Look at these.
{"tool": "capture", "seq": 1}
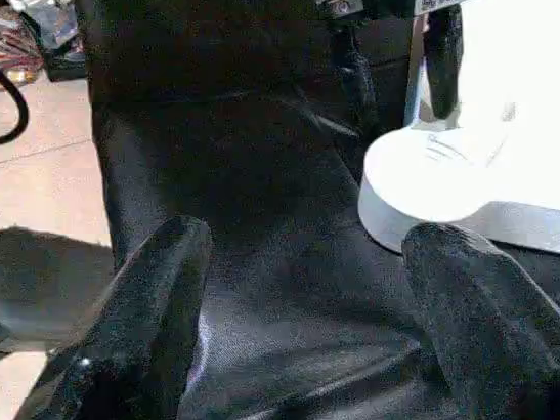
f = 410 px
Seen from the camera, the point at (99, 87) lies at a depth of 11.2 inches.
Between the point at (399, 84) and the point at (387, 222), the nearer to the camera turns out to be the point at (387, 222).
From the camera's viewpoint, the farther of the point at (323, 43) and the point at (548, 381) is the point at (323, 43).
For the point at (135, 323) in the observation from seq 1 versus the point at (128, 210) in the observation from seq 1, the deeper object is the point at (128, 210) in the observation from seq 1.
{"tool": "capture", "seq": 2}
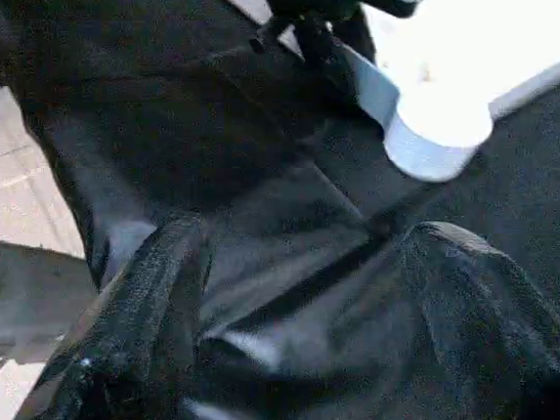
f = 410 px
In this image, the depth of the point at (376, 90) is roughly 11.3 inches.
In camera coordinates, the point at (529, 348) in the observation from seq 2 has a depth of 2.5 inches.
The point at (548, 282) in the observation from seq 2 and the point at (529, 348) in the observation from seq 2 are 8.2 inches apart.
